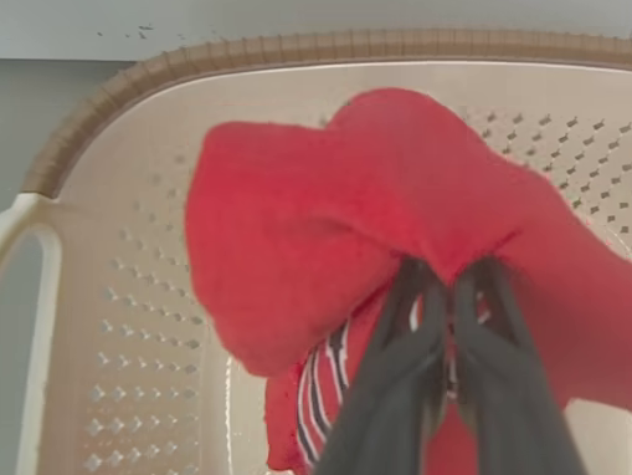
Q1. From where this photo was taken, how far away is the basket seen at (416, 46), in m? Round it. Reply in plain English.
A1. From where the picture was taken, the basket seen at (416, 46) is about 0.24 meters away.

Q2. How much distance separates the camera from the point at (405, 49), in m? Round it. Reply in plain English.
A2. The range from the camera to the point at (405, 49) is 0.24 meters.

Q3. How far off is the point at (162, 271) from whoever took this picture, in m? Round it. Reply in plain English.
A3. The point at (162, 271) is at a depth of 0.31 meters.

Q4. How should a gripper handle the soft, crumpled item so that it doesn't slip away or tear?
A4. Pinch a fold firmly, lift gently

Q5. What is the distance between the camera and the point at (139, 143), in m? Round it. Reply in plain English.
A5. Relative to the camera, the point at (139, 143) sits at a depth of 0.27 meters.

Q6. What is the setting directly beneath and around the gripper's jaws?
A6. The jaws are over the inside of a pale plastic basket with small holes in its sides.

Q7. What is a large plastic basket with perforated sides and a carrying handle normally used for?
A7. It is normally used for holding and carrying laundry.

